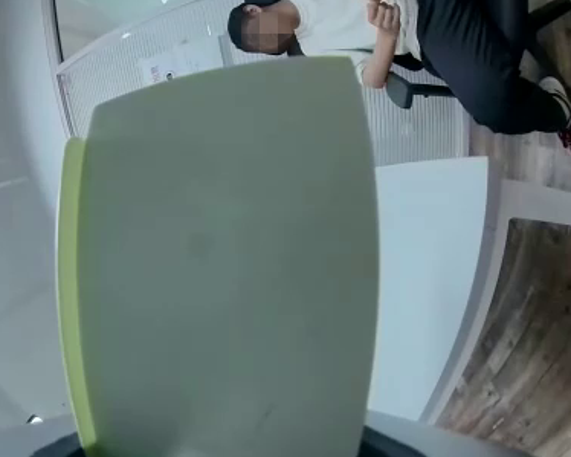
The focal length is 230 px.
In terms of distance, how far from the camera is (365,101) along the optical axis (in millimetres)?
1090

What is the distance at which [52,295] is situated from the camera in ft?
4.898

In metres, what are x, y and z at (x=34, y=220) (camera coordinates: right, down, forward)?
(-2.060, -0.201, 1.264)

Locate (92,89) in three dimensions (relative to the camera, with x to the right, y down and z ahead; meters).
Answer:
(-1.059, -0.906, 1.023)

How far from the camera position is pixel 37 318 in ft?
4.208

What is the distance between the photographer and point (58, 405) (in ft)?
3.907

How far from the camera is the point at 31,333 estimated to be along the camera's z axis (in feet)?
3.877

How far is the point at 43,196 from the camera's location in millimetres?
1211

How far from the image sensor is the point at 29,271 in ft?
4.234

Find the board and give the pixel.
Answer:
(229, 271)

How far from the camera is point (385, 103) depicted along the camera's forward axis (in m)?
1.086
